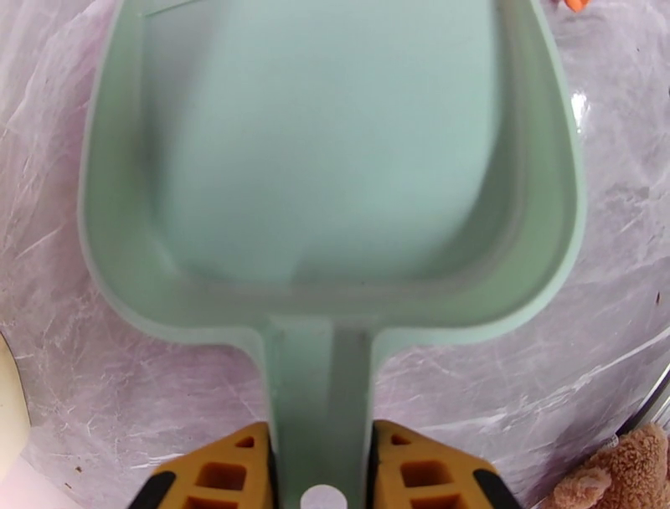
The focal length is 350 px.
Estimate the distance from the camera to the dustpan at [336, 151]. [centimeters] 11.2 cm
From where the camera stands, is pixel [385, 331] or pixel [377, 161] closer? pixel [385, 331]
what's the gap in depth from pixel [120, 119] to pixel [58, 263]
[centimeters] 4.3 cm
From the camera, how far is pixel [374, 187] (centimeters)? 11.4 cm
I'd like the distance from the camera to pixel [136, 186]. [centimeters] 11.2 cm
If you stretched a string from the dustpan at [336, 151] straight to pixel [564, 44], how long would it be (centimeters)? 10.0 cm
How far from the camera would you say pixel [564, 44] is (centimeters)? 8.5 cm
